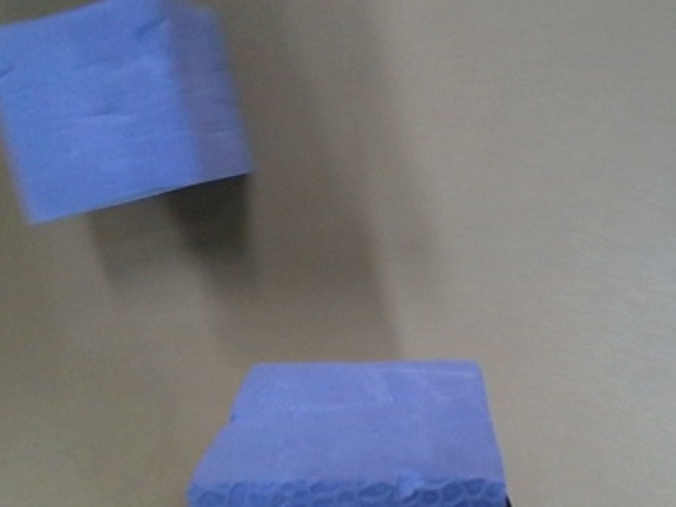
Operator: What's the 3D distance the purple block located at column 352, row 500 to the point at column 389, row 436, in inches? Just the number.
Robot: 0.8
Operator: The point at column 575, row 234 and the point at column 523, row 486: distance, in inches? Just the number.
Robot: 4.2
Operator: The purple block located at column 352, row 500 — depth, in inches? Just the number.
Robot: 5.1
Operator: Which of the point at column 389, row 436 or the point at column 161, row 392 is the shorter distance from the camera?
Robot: point at column 389, row 436
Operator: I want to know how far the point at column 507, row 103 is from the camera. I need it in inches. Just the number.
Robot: 9.7
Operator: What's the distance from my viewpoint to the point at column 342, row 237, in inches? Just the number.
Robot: 10.5
